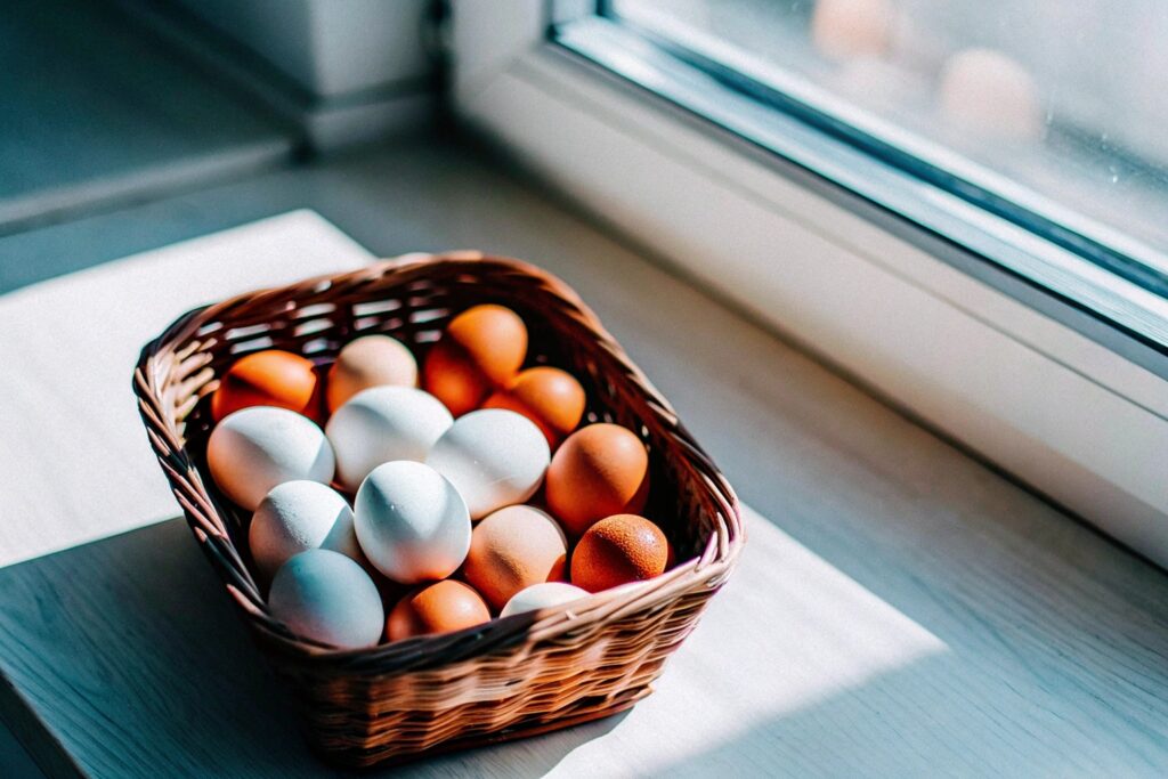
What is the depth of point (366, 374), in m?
0.803
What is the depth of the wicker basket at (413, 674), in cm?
67.0
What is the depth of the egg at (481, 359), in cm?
81.5
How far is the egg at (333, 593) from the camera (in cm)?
62.4
